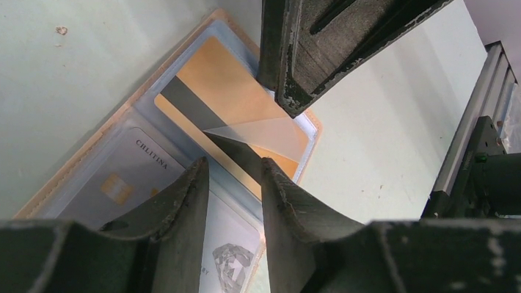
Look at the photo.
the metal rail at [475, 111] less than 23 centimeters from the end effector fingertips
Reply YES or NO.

NO

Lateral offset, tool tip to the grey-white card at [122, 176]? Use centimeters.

left: 4.8 centimeters

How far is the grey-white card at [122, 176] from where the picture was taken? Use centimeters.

13.6 centimeters

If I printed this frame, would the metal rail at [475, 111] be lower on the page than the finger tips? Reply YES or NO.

NO

